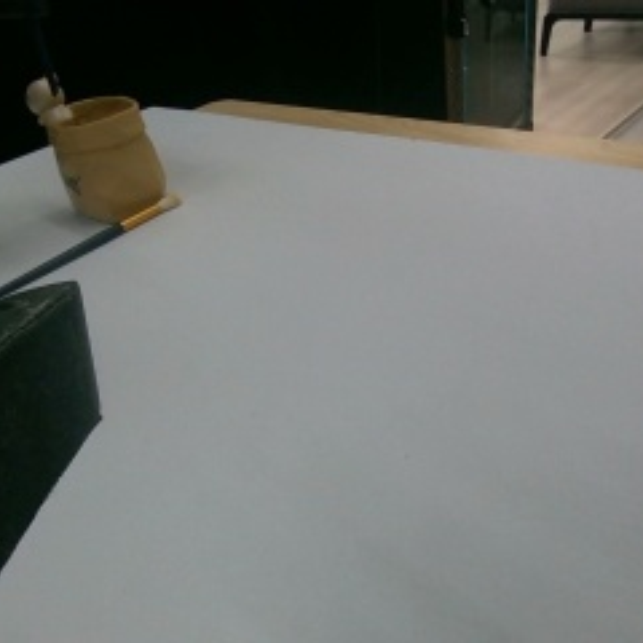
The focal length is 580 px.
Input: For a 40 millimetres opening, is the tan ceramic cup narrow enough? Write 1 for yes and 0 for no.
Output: 0
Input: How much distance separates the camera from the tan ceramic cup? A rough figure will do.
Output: 427 millimetres.
